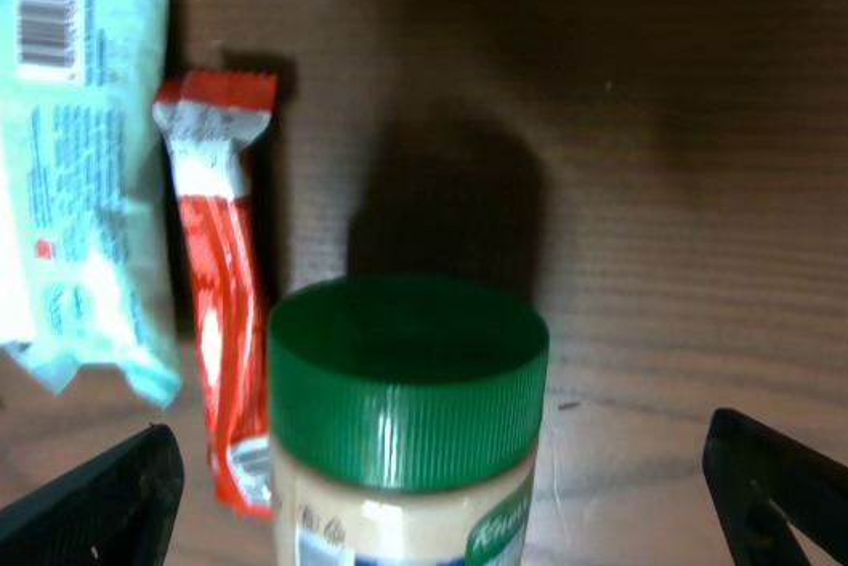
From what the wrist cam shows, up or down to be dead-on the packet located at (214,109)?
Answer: Up.
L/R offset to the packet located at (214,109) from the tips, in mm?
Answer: 55 mm to the left.
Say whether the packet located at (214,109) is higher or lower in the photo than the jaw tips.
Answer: Higher.
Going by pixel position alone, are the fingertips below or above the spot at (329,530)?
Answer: Above.
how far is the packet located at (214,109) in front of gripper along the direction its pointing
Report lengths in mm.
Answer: Around 65 mm.
